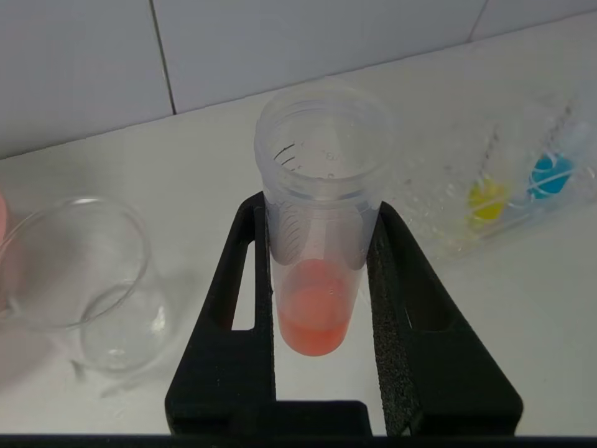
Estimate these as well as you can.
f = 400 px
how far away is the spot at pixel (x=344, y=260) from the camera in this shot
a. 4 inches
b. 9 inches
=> a.
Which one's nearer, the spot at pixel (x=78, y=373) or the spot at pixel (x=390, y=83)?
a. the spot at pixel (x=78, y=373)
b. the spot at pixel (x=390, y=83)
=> a.
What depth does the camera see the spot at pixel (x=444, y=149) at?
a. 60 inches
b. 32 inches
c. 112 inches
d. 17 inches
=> d.
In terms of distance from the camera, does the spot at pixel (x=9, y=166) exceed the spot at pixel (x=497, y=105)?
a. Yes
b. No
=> b.
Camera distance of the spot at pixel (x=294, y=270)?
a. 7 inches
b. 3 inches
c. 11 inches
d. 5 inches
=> d.
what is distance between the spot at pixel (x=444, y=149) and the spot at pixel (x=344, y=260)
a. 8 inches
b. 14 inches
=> b.
